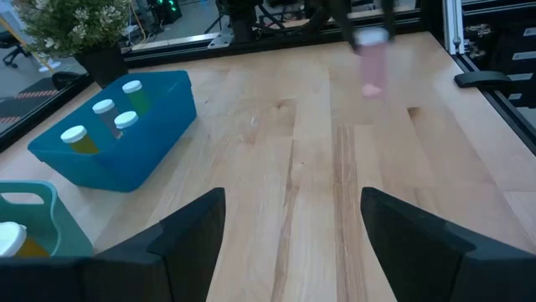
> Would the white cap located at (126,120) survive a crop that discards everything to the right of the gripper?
Yes.
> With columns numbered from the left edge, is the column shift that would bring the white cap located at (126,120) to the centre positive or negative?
Positive.
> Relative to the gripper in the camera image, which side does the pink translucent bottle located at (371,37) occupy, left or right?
Right.
